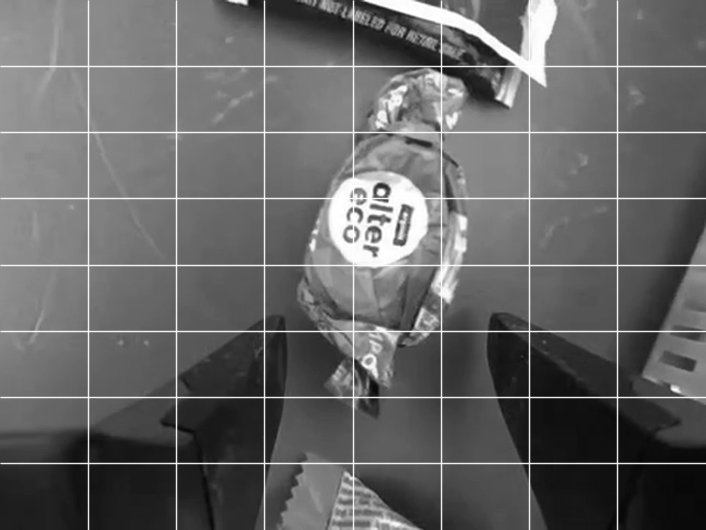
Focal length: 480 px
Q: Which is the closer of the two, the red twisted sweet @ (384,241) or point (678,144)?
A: the red twisted sweet @ (384,241)
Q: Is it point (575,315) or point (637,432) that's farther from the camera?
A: point (575,315)
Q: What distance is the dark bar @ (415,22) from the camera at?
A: 10.6 cm
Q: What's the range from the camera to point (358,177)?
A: 9.9 cm
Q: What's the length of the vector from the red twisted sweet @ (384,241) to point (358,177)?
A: 1.4 cm
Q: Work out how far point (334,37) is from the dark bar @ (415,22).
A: 1.9 cm
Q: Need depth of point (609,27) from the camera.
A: 12.1 cm
